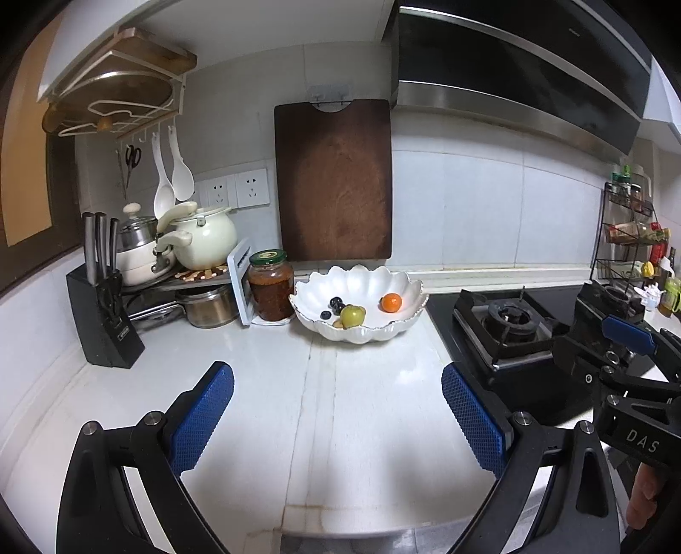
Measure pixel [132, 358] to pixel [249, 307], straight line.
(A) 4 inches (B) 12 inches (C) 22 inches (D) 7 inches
(B) 12 inches

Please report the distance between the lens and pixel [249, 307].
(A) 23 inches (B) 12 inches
(A) 23 inches

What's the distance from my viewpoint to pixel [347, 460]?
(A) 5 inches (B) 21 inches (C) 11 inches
(C) 11 inches

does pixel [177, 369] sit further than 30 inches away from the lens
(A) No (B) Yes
(A) No

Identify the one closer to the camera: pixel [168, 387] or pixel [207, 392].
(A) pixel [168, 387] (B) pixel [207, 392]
(B) pixel [207, 392]

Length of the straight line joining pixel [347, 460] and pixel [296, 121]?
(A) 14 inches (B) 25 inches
(B) 25 inches

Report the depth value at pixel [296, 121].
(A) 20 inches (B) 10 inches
(A) 20 inches

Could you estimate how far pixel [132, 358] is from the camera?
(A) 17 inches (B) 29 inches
(A) 17 inches

